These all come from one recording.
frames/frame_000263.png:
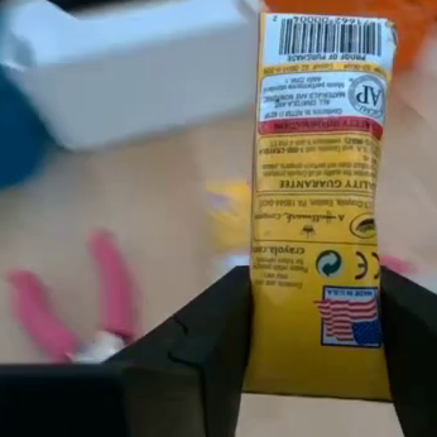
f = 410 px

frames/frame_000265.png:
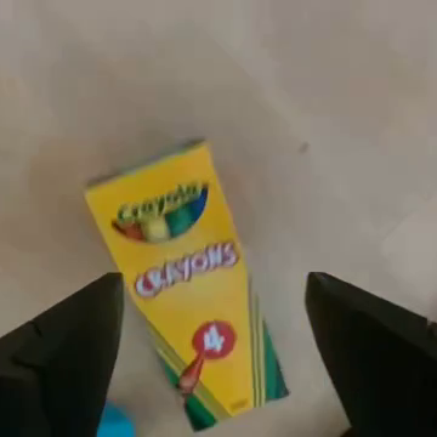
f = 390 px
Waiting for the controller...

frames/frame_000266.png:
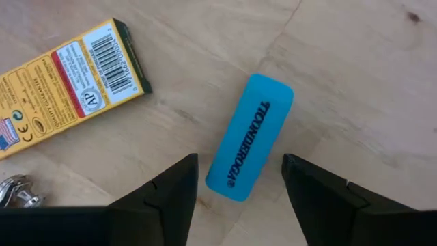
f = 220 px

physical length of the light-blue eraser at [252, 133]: 5.7 centimeters
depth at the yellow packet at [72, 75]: 10.3 centimeters
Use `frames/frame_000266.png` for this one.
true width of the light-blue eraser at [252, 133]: 2.1 centimeters
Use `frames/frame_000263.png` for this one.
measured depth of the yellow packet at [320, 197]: 9.1 centimeters
